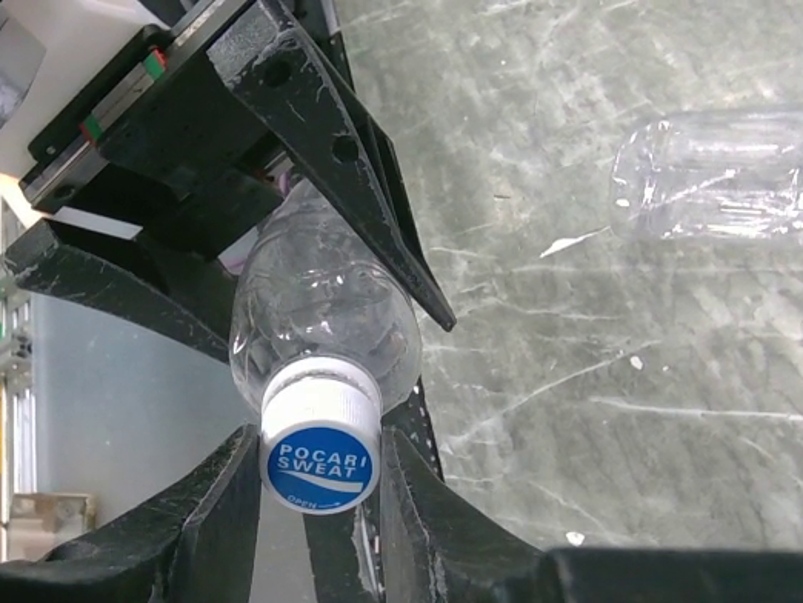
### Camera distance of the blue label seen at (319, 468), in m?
0.136 m or so.

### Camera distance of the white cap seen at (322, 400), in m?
0.137 m or so.

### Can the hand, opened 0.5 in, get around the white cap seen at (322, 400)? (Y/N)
N.

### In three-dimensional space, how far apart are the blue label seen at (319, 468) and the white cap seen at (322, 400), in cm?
Roughly 1.5 cm.

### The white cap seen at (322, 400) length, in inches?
Best guess, 1.5 in.

